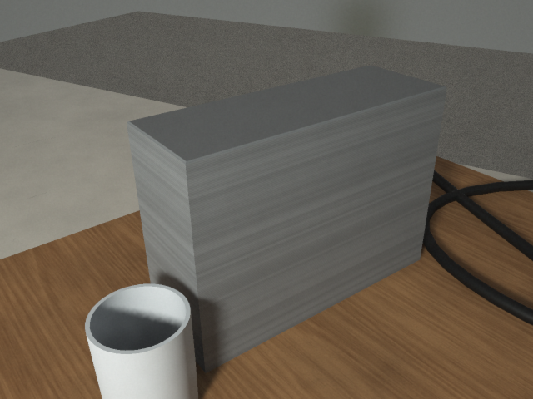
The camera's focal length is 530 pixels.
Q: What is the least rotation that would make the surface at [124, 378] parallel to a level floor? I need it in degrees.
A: 89
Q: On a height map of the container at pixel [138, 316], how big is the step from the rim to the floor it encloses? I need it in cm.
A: 4
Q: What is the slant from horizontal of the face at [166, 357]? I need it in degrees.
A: 90
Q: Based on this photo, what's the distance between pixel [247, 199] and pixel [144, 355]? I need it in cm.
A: 7
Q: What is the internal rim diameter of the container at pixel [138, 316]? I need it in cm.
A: 4
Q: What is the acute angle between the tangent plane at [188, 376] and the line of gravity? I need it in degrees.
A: 1
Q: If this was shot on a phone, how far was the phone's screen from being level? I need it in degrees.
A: 61
